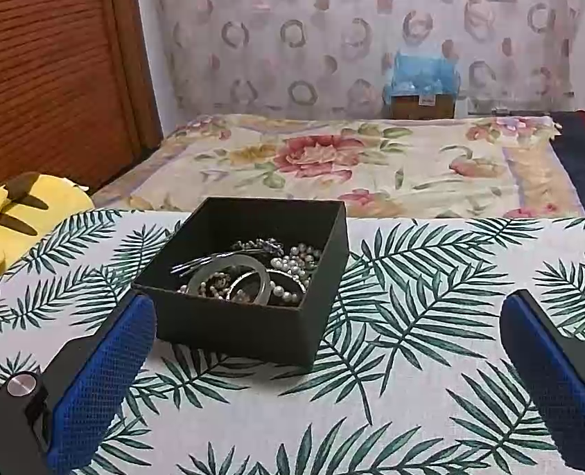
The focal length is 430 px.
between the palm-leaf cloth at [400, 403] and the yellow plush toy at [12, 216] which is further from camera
yellow plush toy
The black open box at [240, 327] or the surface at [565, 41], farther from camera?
surface at [565, 41]
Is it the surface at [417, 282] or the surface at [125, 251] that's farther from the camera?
surface at [125, 251]
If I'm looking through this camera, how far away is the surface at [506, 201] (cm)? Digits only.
90.3
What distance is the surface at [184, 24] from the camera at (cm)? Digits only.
209.8
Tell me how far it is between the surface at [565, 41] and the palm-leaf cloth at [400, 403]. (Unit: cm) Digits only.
213.8
